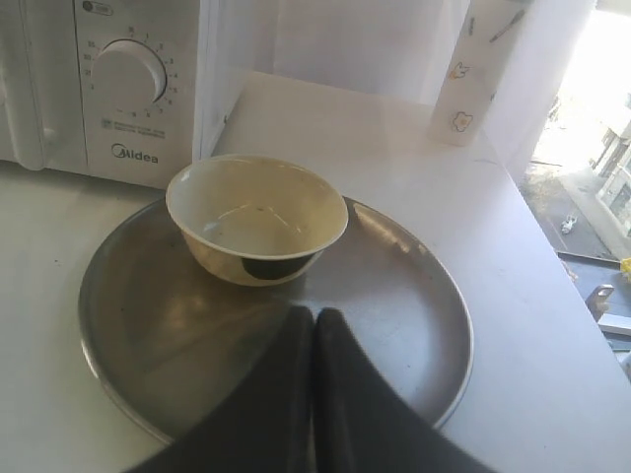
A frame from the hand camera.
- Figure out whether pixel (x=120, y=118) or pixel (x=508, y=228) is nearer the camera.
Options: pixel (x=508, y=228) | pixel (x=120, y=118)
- pixel (x=120, y=118)
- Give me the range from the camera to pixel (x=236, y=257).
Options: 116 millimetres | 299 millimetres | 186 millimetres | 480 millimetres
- 299 millimetres
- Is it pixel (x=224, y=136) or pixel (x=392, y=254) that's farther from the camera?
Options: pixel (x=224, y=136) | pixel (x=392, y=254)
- pixel (x=224, y=136)
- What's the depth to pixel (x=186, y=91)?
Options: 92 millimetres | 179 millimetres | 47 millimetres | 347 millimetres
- 347 millimetres
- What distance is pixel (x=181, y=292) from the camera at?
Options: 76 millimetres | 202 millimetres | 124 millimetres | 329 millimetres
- 329 millimetres
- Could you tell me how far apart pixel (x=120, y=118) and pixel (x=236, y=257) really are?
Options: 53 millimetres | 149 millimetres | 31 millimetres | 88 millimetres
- 149 millimetres
